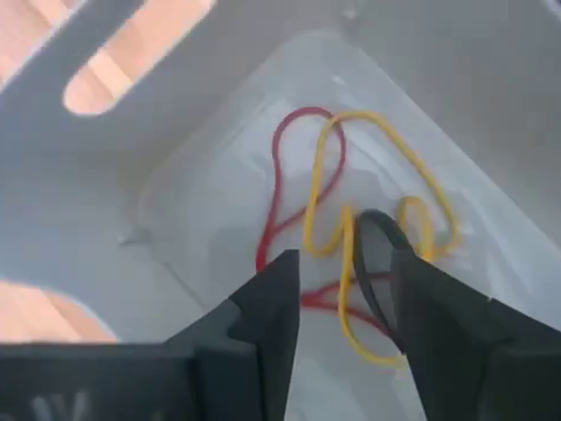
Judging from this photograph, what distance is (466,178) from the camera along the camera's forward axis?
0.498ft

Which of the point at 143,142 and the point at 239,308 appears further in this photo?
the point at 143,142

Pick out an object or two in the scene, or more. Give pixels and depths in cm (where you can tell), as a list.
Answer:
- yellow band (317,176)
- bin (35,176): 11.5 cm

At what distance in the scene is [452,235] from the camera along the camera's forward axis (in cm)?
15.3

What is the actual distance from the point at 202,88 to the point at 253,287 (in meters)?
0.095

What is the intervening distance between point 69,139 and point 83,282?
0.044 metres

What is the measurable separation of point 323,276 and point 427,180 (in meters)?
0.059

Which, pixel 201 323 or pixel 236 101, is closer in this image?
pixel 201 323

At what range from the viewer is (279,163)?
16.2 centimetres

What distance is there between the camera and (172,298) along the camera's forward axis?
155mm

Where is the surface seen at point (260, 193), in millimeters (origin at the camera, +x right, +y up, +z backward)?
(-8, 7, -163)

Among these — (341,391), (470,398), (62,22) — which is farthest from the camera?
(341,391)

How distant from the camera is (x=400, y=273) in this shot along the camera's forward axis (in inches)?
3.68

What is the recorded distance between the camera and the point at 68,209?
12.8cm

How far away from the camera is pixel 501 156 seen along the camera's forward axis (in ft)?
0.452

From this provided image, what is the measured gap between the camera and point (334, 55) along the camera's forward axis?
158 millimetres

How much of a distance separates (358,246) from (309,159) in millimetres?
42

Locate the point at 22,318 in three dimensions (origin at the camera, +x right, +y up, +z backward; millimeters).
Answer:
(-117, -49, -179)
